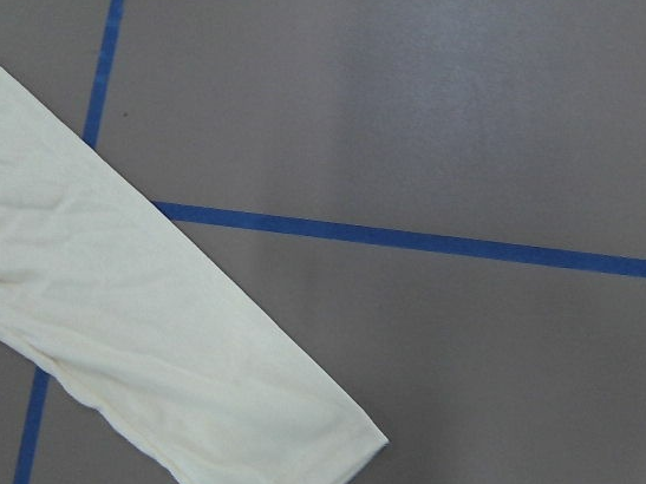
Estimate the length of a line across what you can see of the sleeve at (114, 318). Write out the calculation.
True size ≈ 11.2 cm
Edge pixels: (59, 380), (187, 239)
Size in the image = √((187 - 59)² + (380 - 239)²) = 190 px
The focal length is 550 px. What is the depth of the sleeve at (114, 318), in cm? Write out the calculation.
Distance from the camera = focal length · true size / size in the image = 550 · 11.2 / 190 = 32.4 cm
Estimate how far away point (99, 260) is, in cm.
33.0
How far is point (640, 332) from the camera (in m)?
0.298
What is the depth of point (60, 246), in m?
0.333
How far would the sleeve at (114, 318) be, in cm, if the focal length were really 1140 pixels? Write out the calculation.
Distance from the camera = focal length · true size / size in the image = 1140 · 11.2 / 190 = 67.2 cm
